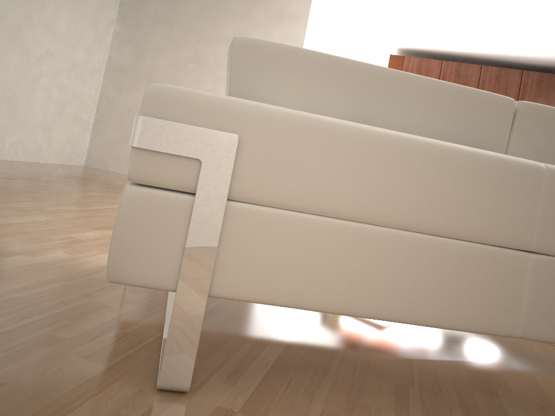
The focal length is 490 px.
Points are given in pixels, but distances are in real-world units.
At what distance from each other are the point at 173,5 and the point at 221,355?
216 inches

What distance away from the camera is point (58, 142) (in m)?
5.56

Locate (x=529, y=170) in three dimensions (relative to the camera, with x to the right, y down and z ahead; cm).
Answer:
(56, -8, 108)

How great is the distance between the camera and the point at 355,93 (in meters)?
1.13

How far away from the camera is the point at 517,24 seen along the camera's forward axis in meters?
5.94

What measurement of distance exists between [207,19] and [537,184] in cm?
527

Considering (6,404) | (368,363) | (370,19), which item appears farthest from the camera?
(370,19)

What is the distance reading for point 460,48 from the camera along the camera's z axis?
7.37 meters

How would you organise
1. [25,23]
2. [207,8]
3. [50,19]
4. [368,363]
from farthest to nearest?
[207,8] → [50,19] → [25,23] → [368,363]

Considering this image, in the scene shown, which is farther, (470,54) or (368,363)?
(470,54)

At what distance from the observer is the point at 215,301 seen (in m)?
1.61

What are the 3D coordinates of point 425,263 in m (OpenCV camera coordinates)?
(0.31, 0.11, 1.05)

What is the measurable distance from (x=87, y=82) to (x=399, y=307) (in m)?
5.62

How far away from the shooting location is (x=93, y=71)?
19.1 feet

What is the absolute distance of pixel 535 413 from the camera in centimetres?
124

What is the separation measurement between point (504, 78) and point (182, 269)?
796 cm

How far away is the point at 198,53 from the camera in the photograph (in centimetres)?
569

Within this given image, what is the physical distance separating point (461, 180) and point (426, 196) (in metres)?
0.09

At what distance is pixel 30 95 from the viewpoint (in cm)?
497

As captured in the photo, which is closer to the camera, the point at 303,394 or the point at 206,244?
the point at 206,244

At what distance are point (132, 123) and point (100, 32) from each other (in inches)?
46.8

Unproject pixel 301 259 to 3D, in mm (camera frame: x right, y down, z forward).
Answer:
(48, 101, 1002)

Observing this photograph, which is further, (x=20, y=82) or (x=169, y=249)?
(x=20, y=82)
